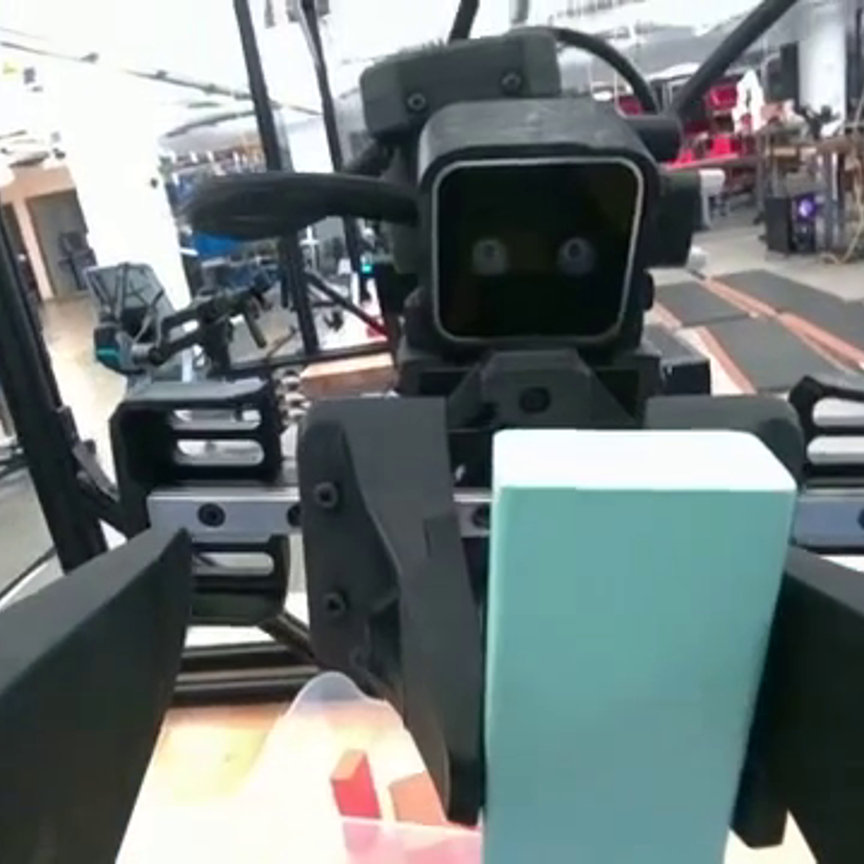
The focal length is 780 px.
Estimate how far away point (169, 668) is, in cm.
9.6
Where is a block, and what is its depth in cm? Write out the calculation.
Pixel: (637, 637)
Opposite edges: (488, 646), (766, 649)
Apparent span = √((766 - 488)² + (649 - 646)²) = 278 px
True span ≈ 3.2 cm
Distance from the camera = focal length × true span / apparent span = 780 × 3.2 / 278 = 9.0 cm
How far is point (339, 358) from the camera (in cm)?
202.0
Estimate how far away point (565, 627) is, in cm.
8.6
